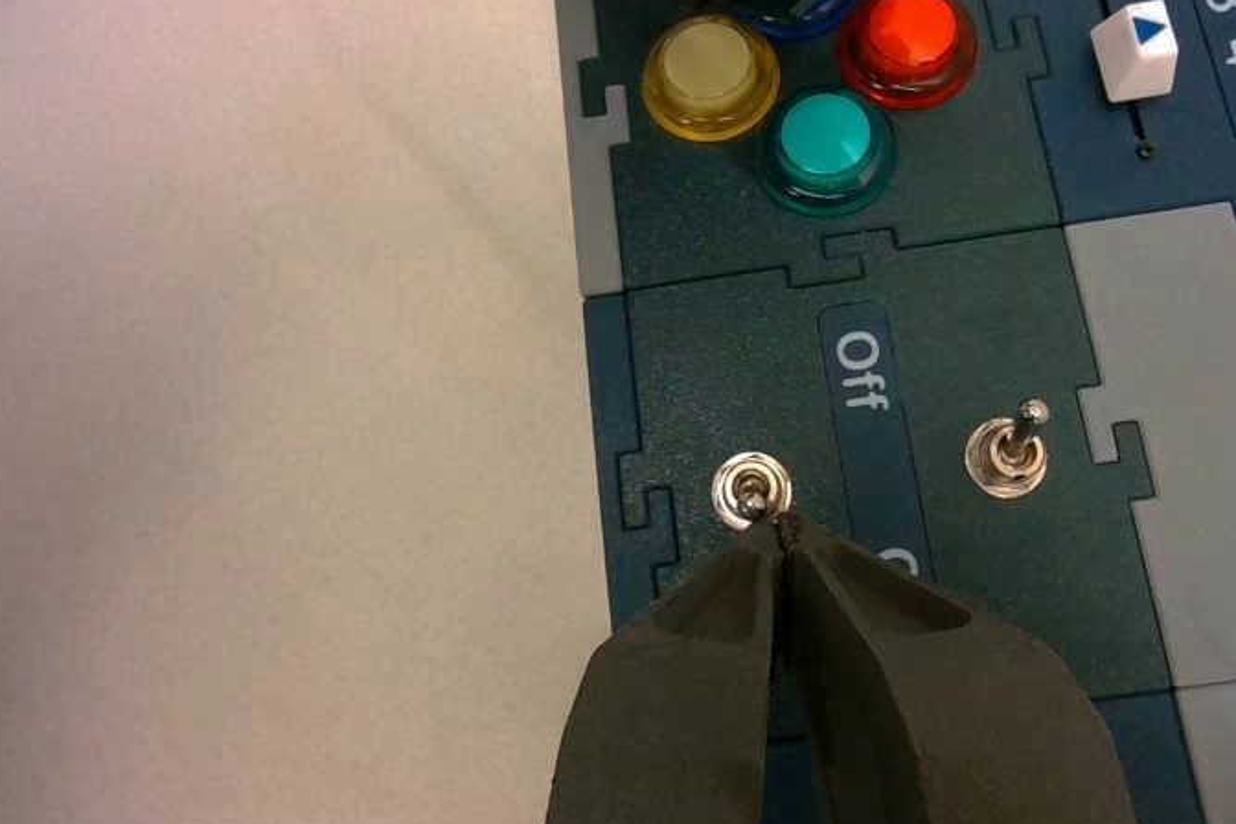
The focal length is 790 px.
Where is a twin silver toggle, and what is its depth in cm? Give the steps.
Location: (1010, 455)
Opposite edges: (969, 477), (1043, 440)
Span in the image = sqrt((1043 - 969)^2 + (477 - 440)^2) = 83 px
Actual span: about 1.7 cm
Distance from the camera = focal length * actual span / span in the image = 790 * 1.7 / 83 = 16.2 cm
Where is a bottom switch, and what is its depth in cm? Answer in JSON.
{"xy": [753, 492], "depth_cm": 16.7}
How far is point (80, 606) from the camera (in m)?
0.267
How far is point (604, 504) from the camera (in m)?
0.170
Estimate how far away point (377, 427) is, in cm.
27.1
